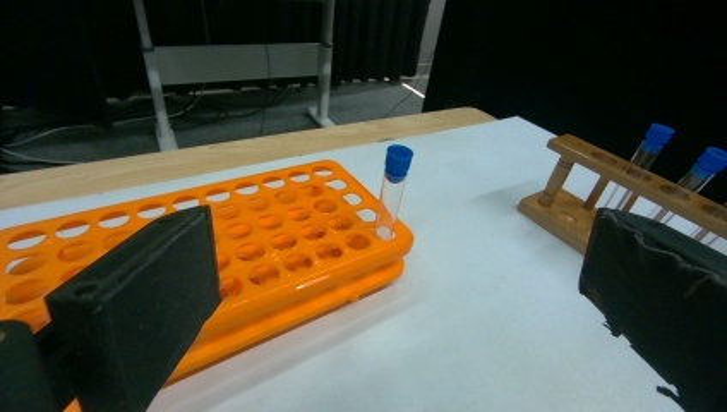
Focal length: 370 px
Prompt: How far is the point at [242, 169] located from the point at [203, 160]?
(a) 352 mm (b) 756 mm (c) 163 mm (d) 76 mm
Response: d

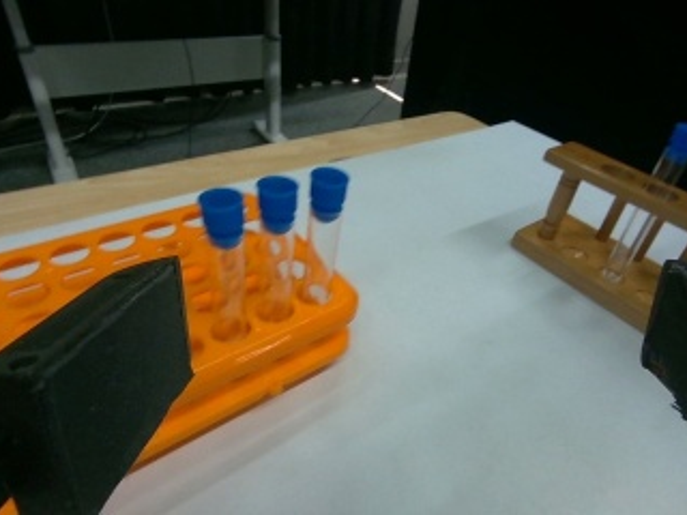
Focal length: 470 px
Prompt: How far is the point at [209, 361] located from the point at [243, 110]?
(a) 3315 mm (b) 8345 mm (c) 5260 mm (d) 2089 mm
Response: d

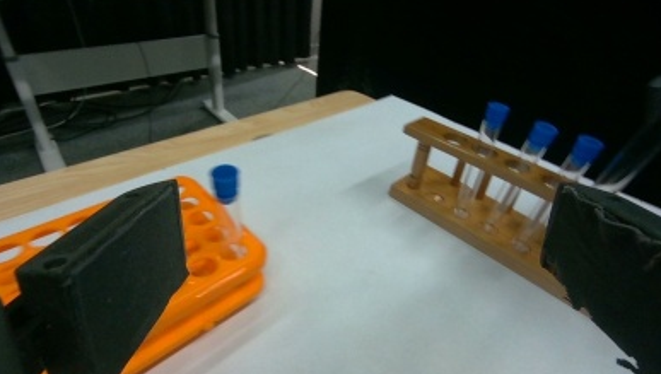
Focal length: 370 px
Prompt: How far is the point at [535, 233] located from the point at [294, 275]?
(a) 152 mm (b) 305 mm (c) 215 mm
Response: c

